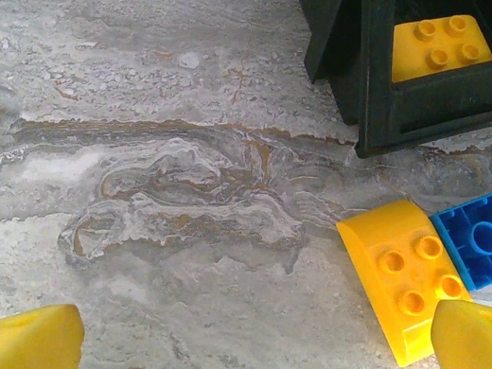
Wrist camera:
sideways offset of the yellow brick at column 406, row 273 from fingertips:
0.059 m right
the black bin at column 453, row 108 sideways distance from gripper:
0.080 m right
gripper-frame up/down to the black bin at column 453, row 108:
0.035 m up
tool tip to the yellow brick at column 406, row 273 along axis:
0.046 m
end effector to the black bin at column 453, row 108 axial:
0.079 m
